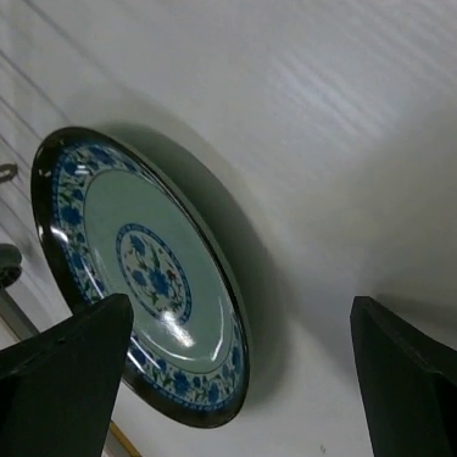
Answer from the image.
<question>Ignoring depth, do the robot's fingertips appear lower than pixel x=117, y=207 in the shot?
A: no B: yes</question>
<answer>B</answer>
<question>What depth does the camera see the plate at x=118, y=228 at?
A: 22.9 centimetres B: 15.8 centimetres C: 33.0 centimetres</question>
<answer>A</answer>
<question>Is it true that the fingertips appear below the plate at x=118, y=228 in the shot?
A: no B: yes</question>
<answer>B</answer>
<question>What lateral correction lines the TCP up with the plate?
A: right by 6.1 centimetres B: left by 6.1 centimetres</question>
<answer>B</answer>
